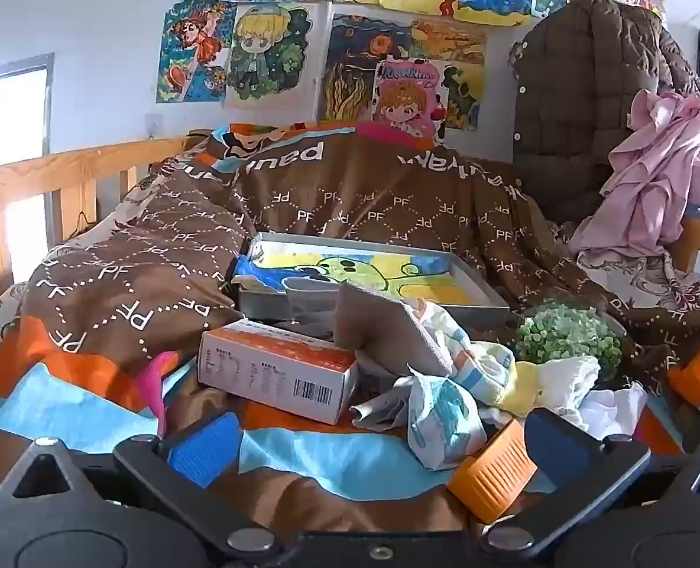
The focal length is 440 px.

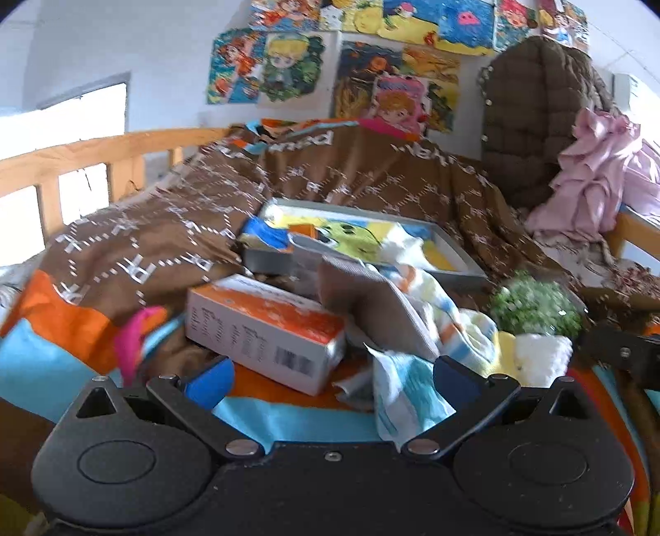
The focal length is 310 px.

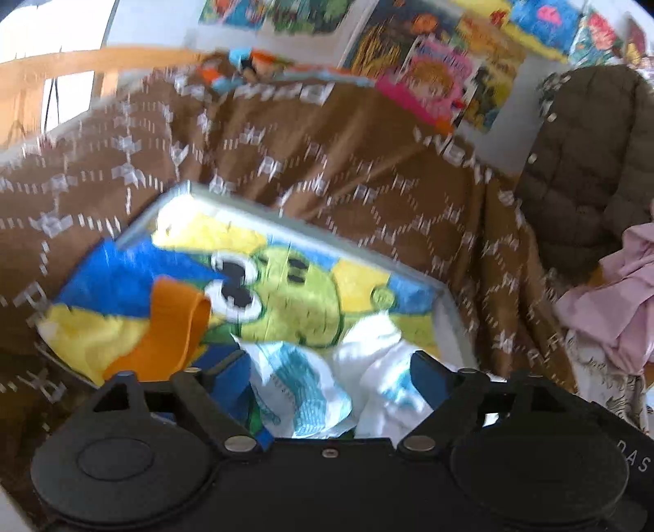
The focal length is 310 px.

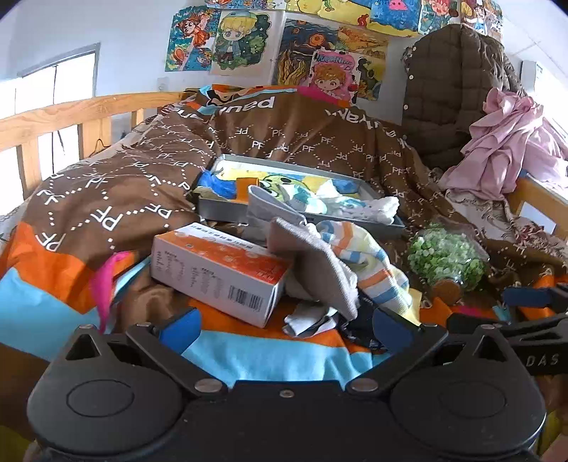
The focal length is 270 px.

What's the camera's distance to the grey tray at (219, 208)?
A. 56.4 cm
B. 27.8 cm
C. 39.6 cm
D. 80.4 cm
C. 39.6 cm
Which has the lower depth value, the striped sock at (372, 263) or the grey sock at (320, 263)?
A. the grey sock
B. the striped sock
A. the grey sock
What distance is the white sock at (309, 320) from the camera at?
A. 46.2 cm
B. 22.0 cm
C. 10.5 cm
B. 22.0 cm
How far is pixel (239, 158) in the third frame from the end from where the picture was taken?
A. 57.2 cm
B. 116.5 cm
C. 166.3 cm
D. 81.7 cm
D. 81.7 cm
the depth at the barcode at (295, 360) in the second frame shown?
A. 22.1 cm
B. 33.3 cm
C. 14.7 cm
A. 22.1 cm
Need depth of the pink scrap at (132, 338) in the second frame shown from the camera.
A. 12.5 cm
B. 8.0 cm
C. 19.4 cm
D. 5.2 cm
C. 19.4 cm
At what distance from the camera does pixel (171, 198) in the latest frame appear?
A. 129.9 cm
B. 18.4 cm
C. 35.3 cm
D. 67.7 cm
C. 35.3 cm
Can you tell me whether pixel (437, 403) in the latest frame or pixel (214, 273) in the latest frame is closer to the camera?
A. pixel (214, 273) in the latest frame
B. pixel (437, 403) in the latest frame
B. pixel (437, 403) in the latest frame
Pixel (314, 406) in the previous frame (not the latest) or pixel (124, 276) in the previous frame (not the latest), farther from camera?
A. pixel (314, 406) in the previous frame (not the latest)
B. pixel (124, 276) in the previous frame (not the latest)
B. pixel (124, 276) in the previous frame (not the latest)
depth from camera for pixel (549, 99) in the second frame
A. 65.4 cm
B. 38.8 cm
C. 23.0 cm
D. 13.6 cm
A. 65.4 cm
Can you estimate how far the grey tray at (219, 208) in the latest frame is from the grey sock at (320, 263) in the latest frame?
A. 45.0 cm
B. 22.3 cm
B. 22.3 cm
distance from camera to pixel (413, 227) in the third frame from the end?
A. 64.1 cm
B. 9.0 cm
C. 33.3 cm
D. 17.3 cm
A. 64.1 cm
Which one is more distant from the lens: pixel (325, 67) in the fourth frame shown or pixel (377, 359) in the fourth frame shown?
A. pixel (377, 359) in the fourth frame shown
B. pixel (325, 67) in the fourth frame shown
B. pixel (325, 67) in the fourth frame shown
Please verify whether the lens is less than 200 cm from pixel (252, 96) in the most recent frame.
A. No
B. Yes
B. Yes
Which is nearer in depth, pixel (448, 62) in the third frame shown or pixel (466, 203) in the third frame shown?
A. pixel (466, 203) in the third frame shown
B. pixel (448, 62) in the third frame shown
A. pixel (466, 203) in the third frame shown
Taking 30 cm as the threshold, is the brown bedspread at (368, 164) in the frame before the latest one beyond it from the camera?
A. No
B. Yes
B. Yes
